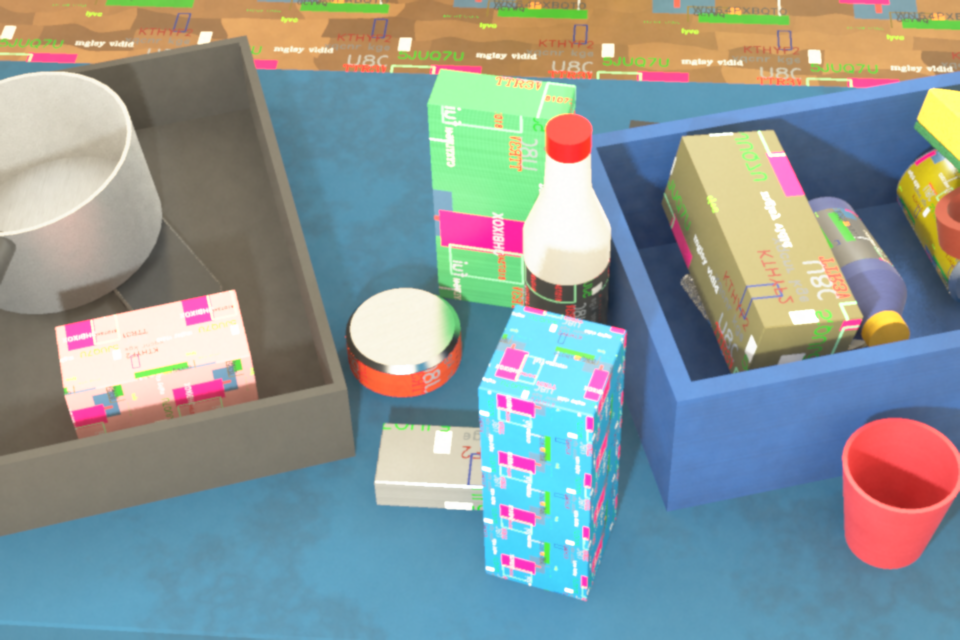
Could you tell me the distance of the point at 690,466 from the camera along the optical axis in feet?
3.858

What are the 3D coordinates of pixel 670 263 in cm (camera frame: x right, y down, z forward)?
(14.9, -4.4, 136.5)

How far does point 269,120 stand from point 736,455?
468 mm

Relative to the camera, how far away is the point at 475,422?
49.87 inches

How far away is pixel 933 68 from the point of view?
9.177 feet

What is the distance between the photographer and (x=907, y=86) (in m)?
1.321

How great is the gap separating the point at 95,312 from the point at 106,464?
7.74 inches

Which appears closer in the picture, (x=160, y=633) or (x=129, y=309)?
(x=160, y=633)

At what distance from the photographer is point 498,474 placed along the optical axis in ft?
3.576

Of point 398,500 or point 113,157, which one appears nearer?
point 398,500

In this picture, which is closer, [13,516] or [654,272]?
[13,516]

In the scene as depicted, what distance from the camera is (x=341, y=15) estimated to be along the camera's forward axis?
2.927 m

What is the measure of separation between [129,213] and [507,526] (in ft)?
1.324

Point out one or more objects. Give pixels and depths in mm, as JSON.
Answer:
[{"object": "bottle", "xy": [567, 230], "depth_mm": 1170}]

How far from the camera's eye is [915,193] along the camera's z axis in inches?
52.59

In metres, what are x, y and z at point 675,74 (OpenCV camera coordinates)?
(0.314, -0.395, 2.803)

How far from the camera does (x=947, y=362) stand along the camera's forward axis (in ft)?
3.791

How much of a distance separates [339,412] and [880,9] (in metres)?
1.946
